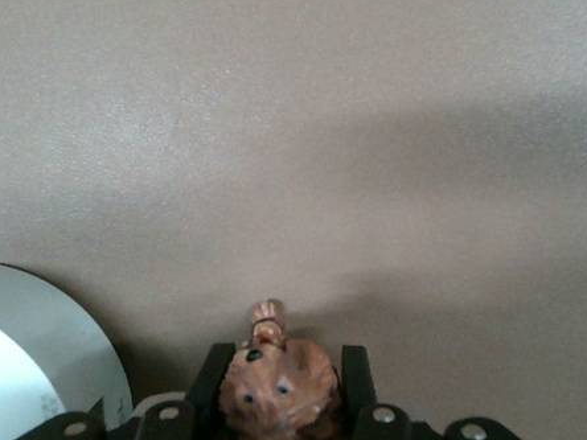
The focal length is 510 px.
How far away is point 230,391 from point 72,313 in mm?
92

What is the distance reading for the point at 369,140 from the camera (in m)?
0.172

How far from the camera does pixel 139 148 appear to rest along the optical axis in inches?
7.18

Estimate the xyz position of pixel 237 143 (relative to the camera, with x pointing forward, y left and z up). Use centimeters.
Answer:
(17.8, 1.9, 2.7)

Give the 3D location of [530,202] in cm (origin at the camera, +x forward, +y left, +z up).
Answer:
(16.9, -8.0, 0.6)

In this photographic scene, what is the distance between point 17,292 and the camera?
0.593 ft

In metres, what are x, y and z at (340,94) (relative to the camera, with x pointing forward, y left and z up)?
(0.171, -0.016, 0.042)

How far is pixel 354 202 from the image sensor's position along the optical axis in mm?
176

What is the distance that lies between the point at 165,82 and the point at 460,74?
100 mm

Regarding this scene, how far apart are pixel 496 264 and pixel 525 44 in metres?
0.074

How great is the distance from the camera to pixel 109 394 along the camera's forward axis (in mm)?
183

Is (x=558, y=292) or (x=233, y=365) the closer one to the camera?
(x=233, y=365)

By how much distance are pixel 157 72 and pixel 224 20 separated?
2.9 cm

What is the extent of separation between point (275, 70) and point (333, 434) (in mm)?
114

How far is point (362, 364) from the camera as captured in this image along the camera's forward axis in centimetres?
14.8

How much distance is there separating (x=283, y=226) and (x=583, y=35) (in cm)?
11.8

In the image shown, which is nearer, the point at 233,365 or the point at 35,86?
the point at 233,365

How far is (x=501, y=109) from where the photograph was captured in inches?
6.51

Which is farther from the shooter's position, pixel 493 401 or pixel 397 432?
pixel 493 401

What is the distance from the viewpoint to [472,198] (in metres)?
0.171

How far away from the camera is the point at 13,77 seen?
184 millimetres
